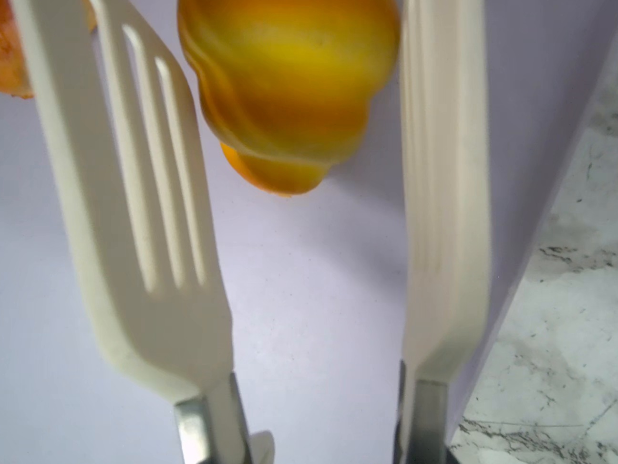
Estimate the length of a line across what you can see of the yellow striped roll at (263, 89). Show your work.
Physical span: about 5.1 cm
Edge pixels: (198, 89), (382, 89)
Apparent span = 382 - 198 = 184 px
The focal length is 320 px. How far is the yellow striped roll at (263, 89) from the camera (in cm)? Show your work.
Distance = focal length * physical span / apparent span = 320 * 5.1 / 184 = 8.9 cm
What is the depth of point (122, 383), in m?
0.17
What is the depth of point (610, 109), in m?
0.12
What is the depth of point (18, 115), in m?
0.13
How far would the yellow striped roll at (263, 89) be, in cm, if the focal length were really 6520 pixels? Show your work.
Distance = focal length * physical span / apparent span = 6520 * 5.1 / 184 = 180.7 cm
